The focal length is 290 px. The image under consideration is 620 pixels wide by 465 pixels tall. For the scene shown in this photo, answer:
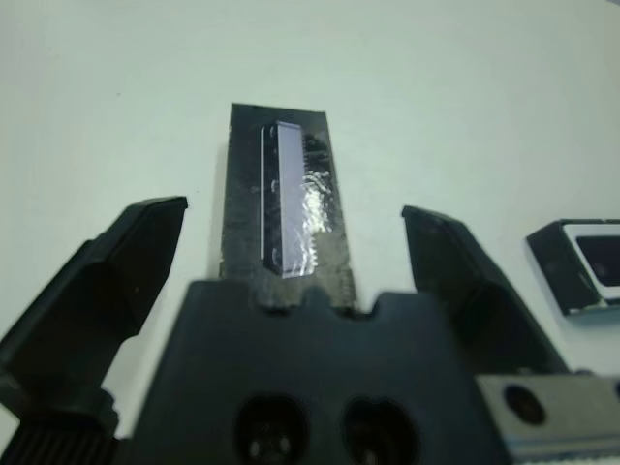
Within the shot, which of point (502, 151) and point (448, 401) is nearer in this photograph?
point (448, 401)

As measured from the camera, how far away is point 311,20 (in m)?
0.27

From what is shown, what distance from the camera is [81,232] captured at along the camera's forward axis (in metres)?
0.15

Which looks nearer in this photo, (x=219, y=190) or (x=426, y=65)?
(x=219, y=190)

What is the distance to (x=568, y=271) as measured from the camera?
0.15 meters

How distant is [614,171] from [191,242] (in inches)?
14.19

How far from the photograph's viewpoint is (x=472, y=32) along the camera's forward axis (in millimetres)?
311

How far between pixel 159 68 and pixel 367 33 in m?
0.20

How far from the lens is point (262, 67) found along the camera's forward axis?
0.23m

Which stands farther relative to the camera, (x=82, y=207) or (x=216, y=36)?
(x=216, y=36)

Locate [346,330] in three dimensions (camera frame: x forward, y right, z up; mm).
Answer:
(51, 9, -17)

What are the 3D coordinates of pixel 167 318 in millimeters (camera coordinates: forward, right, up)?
(135, -61, -40)

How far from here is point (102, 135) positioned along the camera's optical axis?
179mm

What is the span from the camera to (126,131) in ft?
0.60

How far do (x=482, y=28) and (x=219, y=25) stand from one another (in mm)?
294

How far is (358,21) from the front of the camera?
0.925 ft

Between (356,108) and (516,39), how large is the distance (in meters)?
0.27

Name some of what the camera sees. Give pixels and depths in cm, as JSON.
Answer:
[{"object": "lid", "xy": [283, 208], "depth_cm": 13.0}]
